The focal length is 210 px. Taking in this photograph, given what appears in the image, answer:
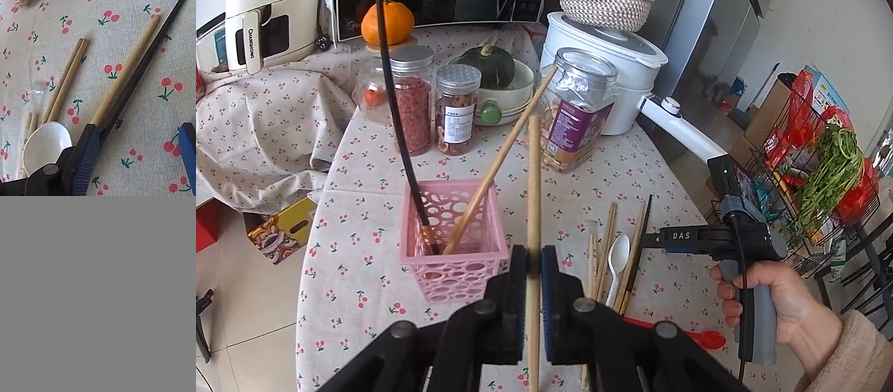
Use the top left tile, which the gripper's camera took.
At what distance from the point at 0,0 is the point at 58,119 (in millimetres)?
183

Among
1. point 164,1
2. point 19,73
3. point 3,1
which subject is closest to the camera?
point 164,1

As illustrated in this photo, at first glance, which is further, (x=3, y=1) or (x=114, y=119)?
(x=3, y=1)

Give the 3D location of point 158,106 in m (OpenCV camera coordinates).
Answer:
(0.038, 0.006, 0.129)

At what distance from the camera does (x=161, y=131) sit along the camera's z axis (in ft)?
0.412

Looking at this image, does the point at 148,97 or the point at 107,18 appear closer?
the point at 148,97

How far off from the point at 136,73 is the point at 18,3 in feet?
0.484

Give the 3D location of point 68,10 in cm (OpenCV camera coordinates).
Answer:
(-2.9, -7.6, 17.6)

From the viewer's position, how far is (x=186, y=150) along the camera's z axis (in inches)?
3.88

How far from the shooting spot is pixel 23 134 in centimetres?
17.4

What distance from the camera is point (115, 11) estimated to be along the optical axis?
0.156 metres

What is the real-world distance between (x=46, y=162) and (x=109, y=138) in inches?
1.99

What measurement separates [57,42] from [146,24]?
0.077 meters

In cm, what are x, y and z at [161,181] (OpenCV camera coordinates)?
(3.7, 5.3, 12.0)

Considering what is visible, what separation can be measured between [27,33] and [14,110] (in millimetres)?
75

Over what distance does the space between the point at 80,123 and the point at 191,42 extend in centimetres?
9.5

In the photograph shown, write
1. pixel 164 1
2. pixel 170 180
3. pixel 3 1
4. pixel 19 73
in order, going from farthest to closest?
1. pixel 3 1
2. pixel 19 73
3. pixel 164 1
4. pixel 170 180

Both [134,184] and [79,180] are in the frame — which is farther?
[134,184]

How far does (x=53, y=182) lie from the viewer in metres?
0.080

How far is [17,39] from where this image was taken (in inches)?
7.85

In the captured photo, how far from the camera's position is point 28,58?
0.187 metres

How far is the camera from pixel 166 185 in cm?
11.8

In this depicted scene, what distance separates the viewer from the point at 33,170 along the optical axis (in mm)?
144
